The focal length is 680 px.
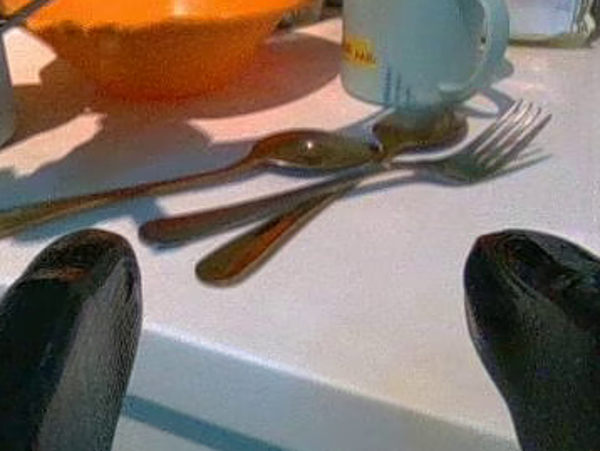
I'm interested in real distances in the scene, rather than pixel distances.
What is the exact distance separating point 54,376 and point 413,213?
22.2cm

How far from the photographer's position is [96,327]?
80 millimetres

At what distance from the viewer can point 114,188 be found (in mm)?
290

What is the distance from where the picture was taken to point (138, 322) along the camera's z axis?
108mm

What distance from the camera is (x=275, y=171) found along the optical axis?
304mm

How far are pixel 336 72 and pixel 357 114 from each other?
0.072m

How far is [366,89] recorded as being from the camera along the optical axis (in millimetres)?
375

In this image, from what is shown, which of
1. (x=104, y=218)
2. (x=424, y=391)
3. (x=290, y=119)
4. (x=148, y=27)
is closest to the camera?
(x=424, y=391)

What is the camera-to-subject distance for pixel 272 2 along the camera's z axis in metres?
0.410

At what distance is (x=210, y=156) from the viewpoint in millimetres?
316

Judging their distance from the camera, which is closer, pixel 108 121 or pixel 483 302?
pixel 483 302

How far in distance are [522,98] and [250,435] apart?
0.254m

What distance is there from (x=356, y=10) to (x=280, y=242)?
165 millimetres

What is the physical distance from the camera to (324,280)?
23.7 centimetres

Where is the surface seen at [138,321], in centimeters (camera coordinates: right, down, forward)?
(-2.6, 1.5, 10.8)

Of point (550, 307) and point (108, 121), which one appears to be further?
point (108, 121)

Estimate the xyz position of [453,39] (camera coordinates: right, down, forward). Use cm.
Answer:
(7.9, -9.6, 35.3)
